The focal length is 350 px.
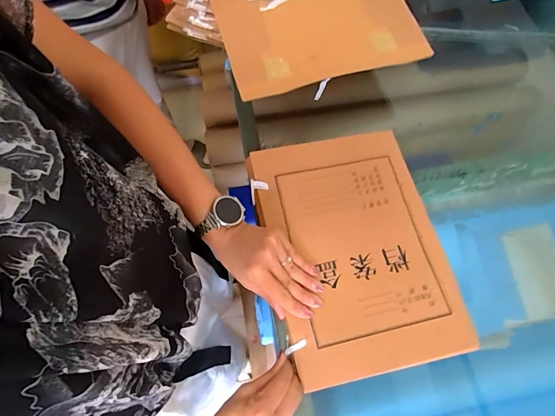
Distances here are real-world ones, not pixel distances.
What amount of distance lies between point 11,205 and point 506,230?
2.676 ft

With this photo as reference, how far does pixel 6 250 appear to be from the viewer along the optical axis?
192mm

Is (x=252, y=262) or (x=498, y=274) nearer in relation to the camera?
(x=252, y=262)

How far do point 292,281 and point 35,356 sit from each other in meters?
0.281

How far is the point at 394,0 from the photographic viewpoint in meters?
0.556

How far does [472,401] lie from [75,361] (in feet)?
2.016

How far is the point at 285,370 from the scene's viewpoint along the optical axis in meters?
0.395

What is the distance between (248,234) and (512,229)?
599 millimetres

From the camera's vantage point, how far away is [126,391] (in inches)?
11.29

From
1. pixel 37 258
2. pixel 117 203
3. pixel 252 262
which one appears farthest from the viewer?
pixel 252 262

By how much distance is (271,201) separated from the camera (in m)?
0.472

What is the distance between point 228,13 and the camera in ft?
1.810

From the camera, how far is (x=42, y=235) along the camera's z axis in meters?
0.205

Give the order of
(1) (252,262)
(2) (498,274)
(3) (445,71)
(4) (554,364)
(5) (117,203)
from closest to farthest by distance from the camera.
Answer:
1. (5) (117,203)
2. (1) (252,262)
3. (4) (554,364)
4. (2) (498,274)
5. (3) (445,71)

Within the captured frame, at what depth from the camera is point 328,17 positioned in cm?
54.4

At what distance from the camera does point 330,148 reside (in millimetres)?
493

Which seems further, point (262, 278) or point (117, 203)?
point (262, 278)

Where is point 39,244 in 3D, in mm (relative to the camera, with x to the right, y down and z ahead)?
(-137, 21, 204)

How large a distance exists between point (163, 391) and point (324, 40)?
1.648 ft

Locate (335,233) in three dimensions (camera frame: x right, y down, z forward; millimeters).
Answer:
(76, 34, 464)

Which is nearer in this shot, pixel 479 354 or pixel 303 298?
pixel 303 298

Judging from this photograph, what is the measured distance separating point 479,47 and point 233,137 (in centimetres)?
67.1

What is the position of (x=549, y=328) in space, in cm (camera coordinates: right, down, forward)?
(49.3, 21.8, 63.9)
